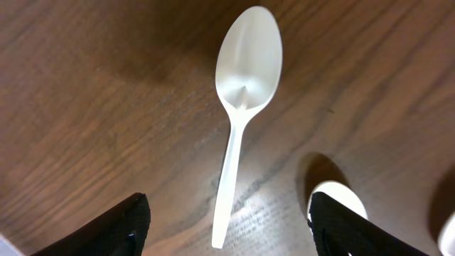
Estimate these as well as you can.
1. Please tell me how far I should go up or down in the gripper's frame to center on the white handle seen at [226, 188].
It's 3.8 cm down.
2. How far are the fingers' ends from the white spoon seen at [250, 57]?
It measures 8.7 cm.
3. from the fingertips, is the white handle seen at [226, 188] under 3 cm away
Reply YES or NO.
NO
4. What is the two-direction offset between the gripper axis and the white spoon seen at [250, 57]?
You'd move 1.4 cm right and 5.2 cm up.
